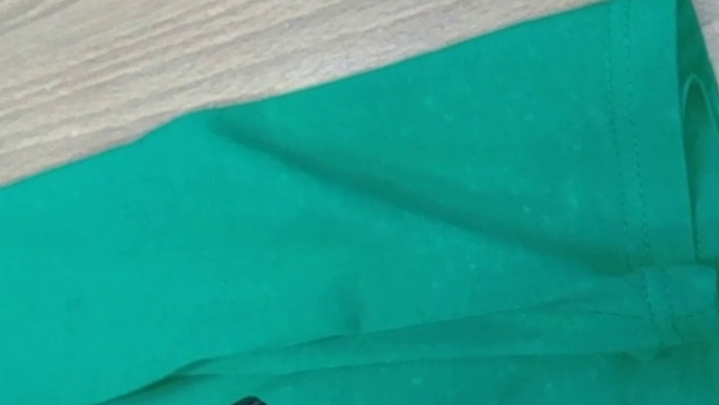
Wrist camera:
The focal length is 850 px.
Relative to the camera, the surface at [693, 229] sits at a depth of 23.2 cm.
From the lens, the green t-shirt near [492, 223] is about 26.1 cm away.
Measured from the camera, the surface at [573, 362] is 25.0 cm away.
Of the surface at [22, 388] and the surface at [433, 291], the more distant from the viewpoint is the surface at [22, 388].
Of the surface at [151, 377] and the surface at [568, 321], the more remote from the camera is the surface at [151, 377].
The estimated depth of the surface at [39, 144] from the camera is 33.9 cm.
